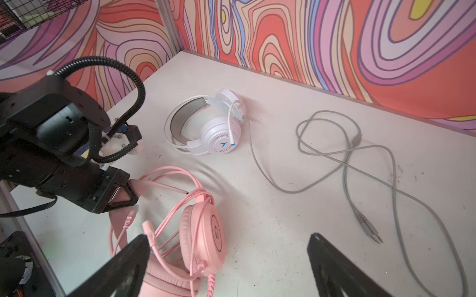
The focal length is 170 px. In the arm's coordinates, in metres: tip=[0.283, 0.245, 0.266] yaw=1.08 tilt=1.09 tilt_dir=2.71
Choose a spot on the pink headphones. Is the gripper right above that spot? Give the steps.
Pink headphones: pixel (167, 281)
Where the gripper would land: (244, 264)
Offset right in the picture ≈ -0.095 m
Offset up in the picture ≈ -0.019 m
Picture right, in the arm's axes = (cos(yaw), sin(yaw)) = (cos(1.08), sin(1.08)) = (0.471, 0.882)
Picture up, in the arm's axes = (-sin(yaw), cos(yaw)) = (-0.882, 0.471)
Move = offset right × picture right + offset up × picture up = -0.095 × (0.471, 0.882) + (-0.019) × (-0.882, 0.471) = (-0.028, -0.093) m
Target = tip + move = (0.283, 0.245) + (-0.028, -0.093) = (0.255, 0.152) m
Distance to move = √((-0.028)² + (-0.093)²) = 0.097 m
Lined up (within 0.02 m)? 0.097 ≥ 0.02, so no
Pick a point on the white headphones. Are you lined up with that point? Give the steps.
White headphones: pixel (220, 133)
Where the gripper would land: (244, 264)
Offset right in the picture ≈ -0.033 m
Offset up in the picture ≈ 0.216 m
Picture right, in the arm's axes = (cos(yaw), sin(yaw)) = (cos(1.08), sin(1.08)) = (0.471, 0.882)
Picture up, in the arm's axes = (-sin(yaw), cos(yaw)) = (-0.882, 0.471)
Move = offset right × picture right + offset up × picture up = -0.033 × (0.471, 0.882) + 0.216 × (-0.882, 0.471) = (-0.206, 0.073) m
Target = tip + move = (0.283, 0.245) + (-0.206, 0.073) = (0.077, 0.318) m
Distance to move = √((-0.206)² + 0.073²) = 0.219 m
Lined up (within 0.02 m)? 0.219 ≥ 0.02, so no
